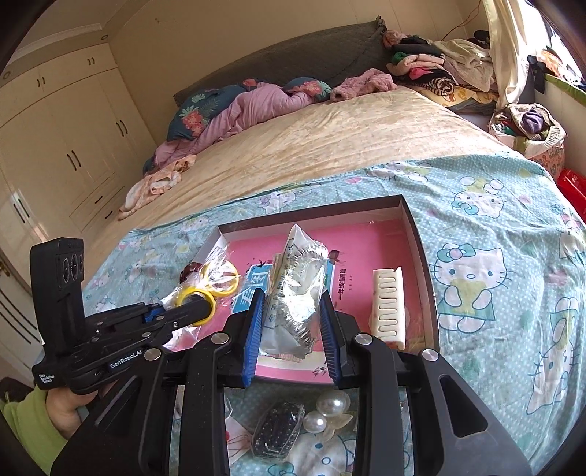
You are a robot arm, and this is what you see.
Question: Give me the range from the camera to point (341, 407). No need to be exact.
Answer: about 13 centimeters

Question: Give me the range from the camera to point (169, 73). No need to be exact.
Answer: about 170 centimeters

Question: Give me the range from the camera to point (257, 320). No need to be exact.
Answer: about 9 centimeters

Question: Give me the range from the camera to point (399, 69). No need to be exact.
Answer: about 108 centimeters

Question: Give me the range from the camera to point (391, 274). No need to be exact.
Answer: about 18 centimeters

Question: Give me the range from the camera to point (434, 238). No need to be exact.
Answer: about 24 centimeters

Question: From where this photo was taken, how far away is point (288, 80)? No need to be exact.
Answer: about 153 centimeters

